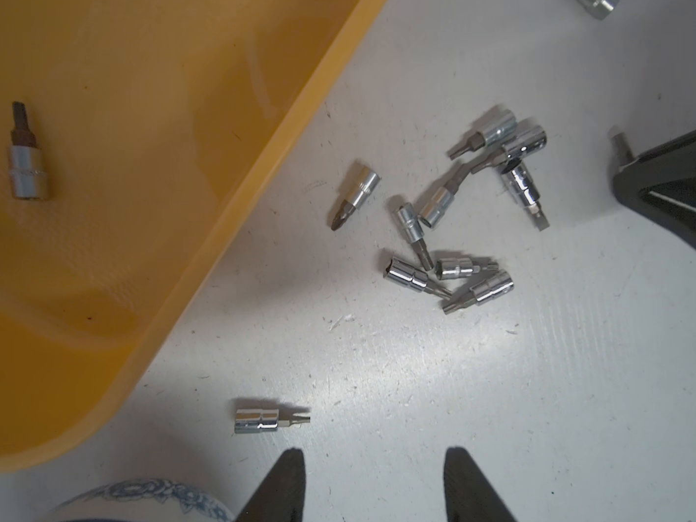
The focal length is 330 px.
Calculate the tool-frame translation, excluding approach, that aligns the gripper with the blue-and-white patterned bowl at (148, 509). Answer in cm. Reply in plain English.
Move 7.9 centimeters left and 5.6 centimeters down.

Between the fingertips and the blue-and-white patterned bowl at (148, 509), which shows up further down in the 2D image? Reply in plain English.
The blue-and-white patterned bowl at (148, 509) is further down in the 2D image.

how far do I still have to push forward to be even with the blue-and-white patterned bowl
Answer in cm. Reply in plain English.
About 1.3 centimeters along the axis.

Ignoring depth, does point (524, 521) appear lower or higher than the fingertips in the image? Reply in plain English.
Point (524, 521) is lower in the image.

